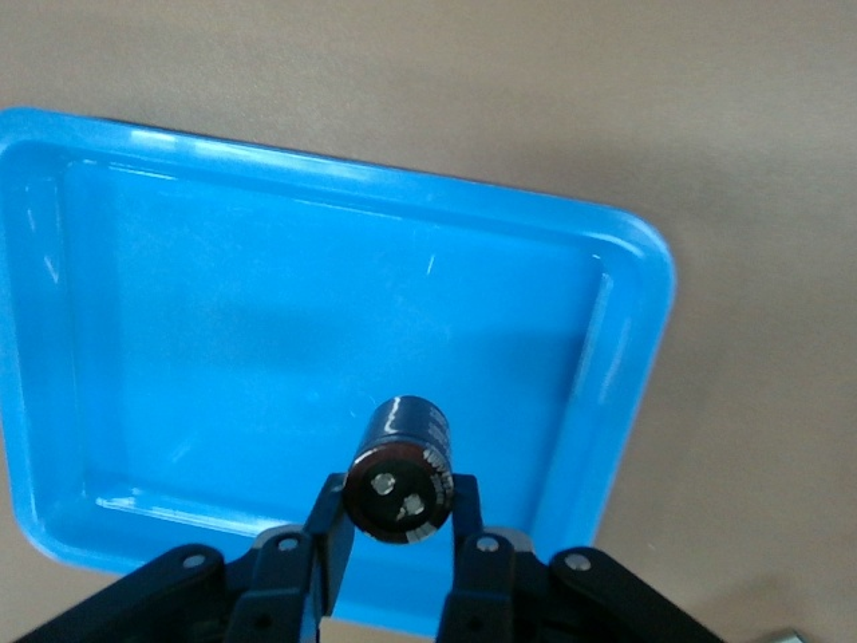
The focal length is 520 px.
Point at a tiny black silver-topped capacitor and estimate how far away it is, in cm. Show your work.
Pixel: (397, 494)
Endpoints: (358, 450), (453, 491)
Apparent size = sqrt((453 - 358)^2 + (491 - 450)^2) = 103 px
True size: about 3.0 cm
Distance from the camera = focal length * true size / apparent size = 520 * 3.0 / 103 = 15.1 cm
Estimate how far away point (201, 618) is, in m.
0.105
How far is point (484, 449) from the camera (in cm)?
30.2
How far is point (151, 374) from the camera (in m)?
0.302
